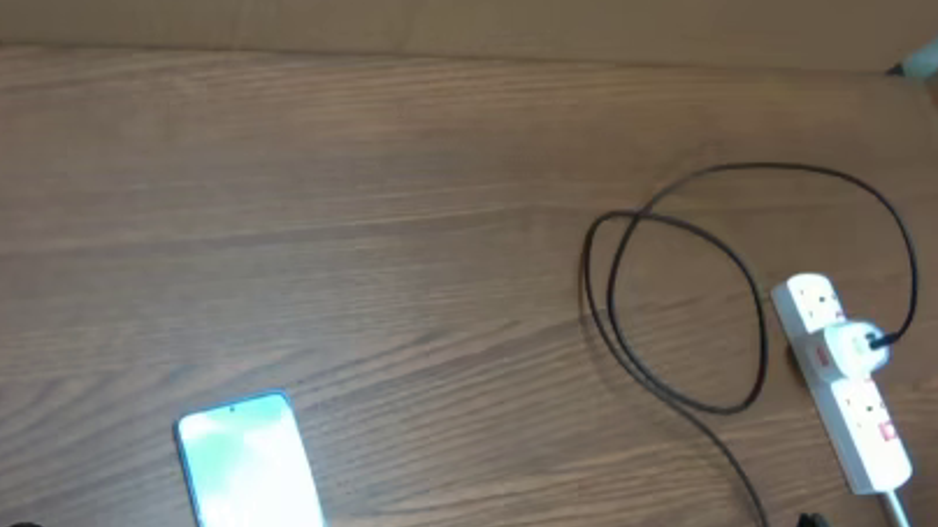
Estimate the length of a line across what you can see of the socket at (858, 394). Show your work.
True size ≈ 20.5 cm
Edges: (809, 275), (897, 487)
Apparent size = √((897 - 809)² + (487 - 275)²) = 230 px
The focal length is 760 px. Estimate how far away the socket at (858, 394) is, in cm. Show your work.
Depth = focal length × true size / apparent size = 760 × 20.5 / 230 = 67.7 cm
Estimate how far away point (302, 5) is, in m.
0.586
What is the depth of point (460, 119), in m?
0.672
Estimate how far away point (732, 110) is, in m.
0.816
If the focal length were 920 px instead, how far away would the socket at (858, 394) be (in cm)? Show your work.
Depth = focal length × true size / apparent size = 920 × 20.5 / 230 = 82.0 cm
